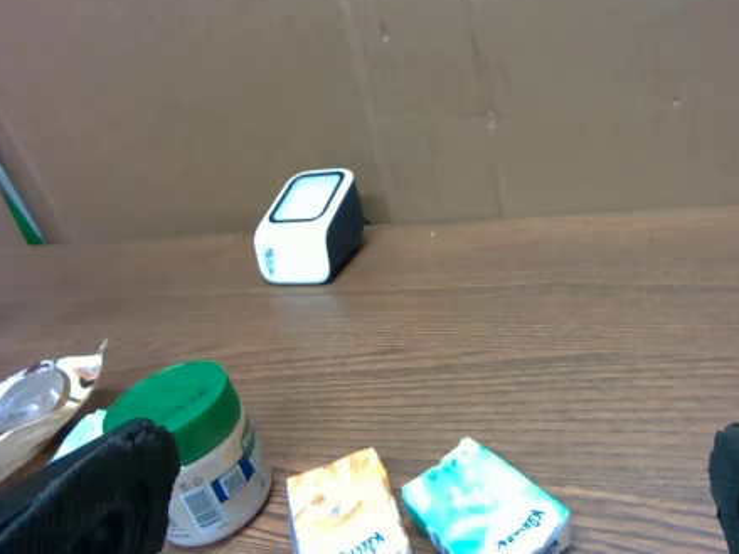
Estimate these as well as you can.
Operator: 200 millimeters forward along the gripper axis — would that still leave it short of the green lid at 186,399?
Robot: no
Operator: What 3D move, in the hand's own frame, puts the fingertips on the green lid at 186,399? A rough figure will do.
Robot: In the end effector's own frame, reaching the green lid at 186,399 takes a move of 6 inches left, 5 inches down and 6 inches forward.
